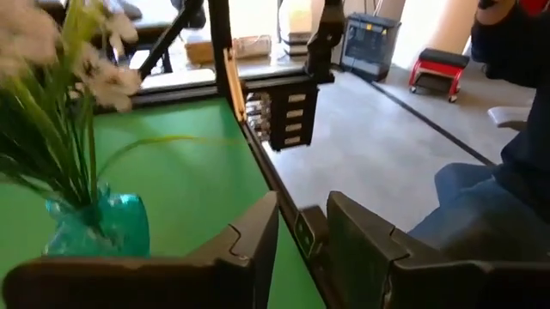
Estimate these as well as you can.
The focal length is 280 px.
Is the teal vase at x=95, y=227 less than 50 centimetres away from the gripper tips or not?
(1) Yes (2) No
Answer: (1) Yes
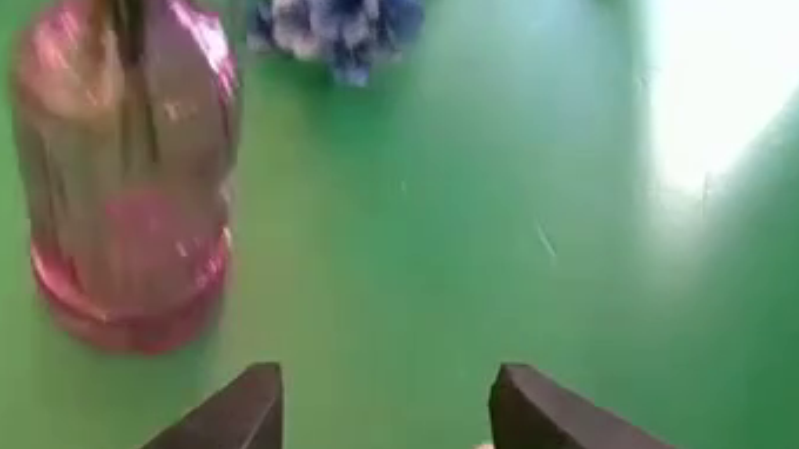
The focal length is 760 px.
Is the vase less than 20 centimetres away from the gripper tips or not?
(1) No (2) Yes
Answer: (2) Yes
